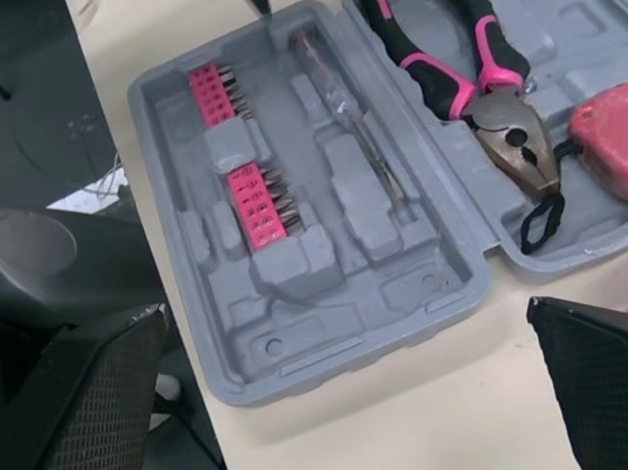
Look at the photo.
The spot at <142, 125> is at a depth of 28.3 cm.
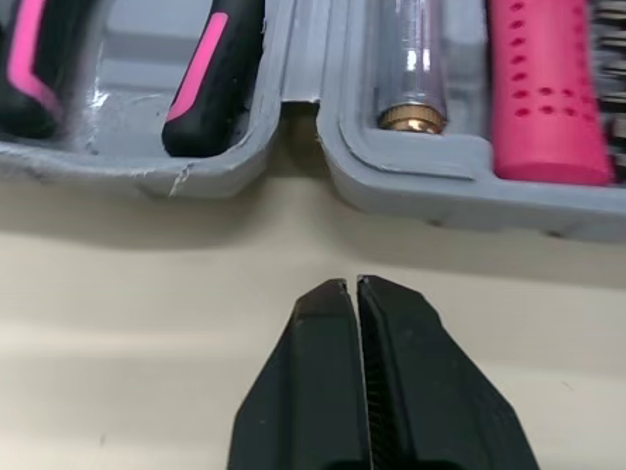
The spot at <193, 306> is at a depth of 11.0 cm.
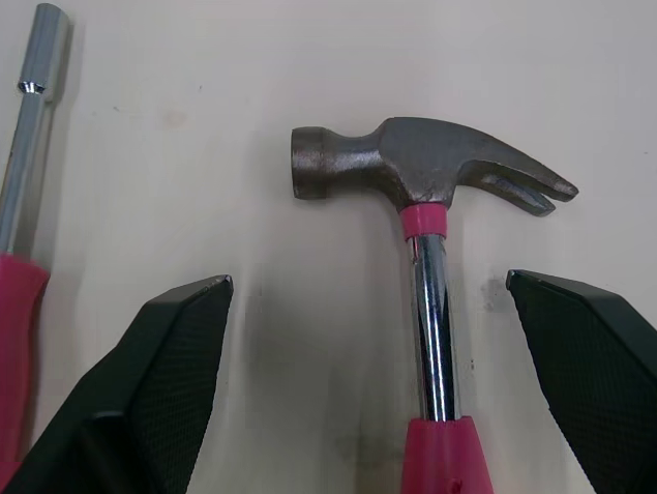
The spot at <469, 138> is at a depth of 11.1 cm.
